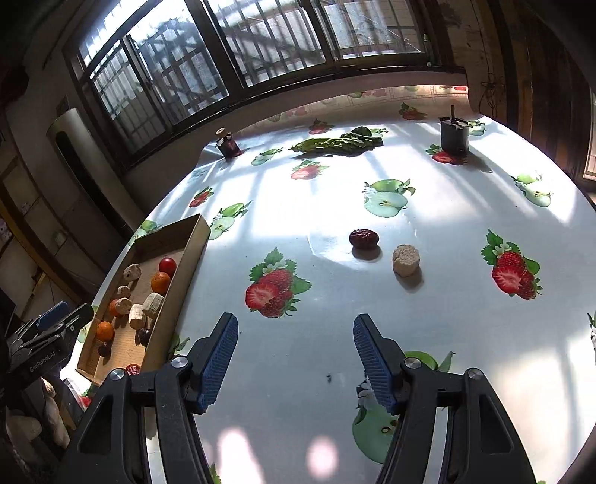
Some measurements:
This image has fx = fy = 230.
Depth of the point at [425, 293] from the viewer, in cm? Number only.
17.8
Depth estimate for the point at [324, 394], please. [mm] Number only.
153
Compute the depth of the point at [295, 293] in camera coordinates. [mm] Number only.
229
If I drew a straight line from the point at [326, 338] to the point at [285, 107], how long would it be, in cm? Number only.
128.5
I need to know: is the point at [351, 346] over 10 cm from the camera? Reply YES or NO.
YES.
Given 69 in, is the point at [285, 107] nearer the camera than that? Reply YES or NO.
YES.
